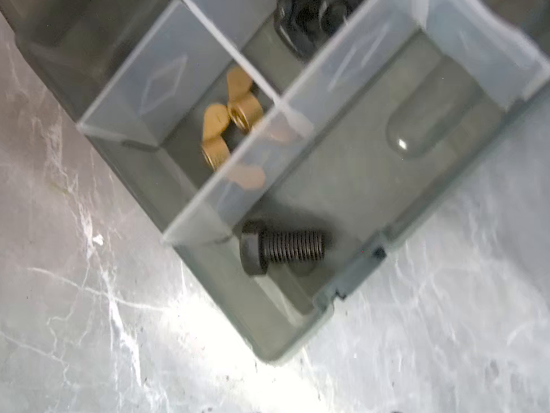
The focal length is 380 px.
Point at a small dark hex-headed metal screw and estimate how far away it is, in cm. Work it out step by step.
Location: (268, 246)
Edges: (239, 248), (324, 248)
Size in pixels = 324 - 239 = 85 px
Actual size ~ 4.1 cm
Distance = focal length * actual size / size in pixels = 380 * 4.1 / 85 = 18.3 cm
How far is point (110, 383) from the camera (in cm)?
23.4
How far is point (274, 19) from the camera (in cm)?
20.2
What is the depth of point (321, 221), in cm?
20.2
